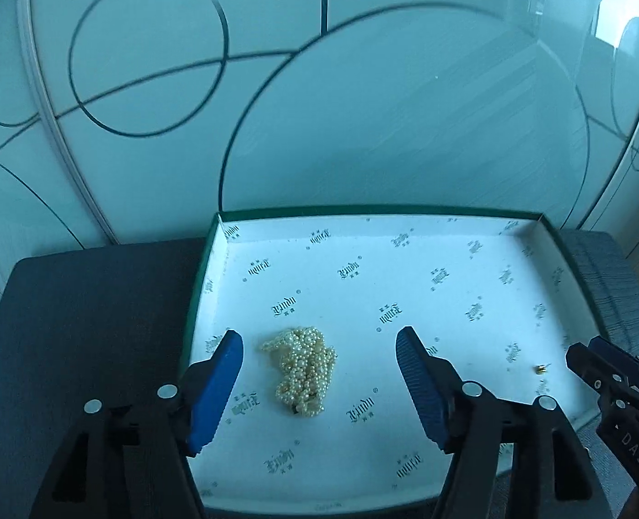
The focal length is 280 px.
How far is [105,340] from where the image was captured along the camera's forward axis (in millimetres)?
176

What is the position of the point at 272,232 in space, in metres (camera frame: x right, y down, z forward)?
(-0.039, -0.023, 0.233)

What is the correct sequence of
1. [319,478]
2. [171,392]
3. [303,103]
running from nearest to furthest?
1. [171,392]
2. [319,478]
3. [303,103]

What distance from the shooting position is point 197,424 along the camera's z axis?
2.53 inches

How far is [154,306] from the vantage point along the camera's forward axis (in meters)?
0.201

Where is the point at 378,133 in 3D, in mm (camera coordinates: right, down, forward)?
(50, -108, 219)

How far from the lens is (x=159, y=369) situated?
0.167 m

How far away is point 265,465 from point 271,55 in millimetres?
271

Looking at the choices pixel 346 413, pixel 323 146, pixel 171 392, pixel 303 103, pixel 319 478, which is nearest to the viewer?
pixel 171 392

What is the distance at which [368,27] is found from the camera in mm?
148

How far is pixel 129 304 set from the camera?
7.88 inches

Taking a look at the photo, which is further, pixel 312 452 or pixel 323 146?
pixel 323 146

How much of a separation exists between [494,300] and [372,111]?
188mm

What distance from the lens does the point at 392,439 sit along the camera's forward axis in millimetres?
142

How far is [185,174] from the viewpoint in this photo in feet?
0.761

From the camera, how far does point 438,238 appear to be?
0.245 m

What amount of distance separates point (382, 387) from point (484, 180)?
239 mm

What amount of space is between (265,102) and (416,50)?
0.411 feet

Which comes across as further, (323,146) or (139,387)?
(323,146)

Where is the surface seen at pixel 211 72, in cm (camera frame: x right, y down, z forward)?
(-8.1, -14.1, 16.4)

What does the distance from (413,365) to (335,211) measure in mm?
155

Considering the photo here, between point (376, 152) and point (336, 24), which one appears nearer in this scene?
point (336, 24)

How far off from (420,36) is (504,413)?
0.766 feet
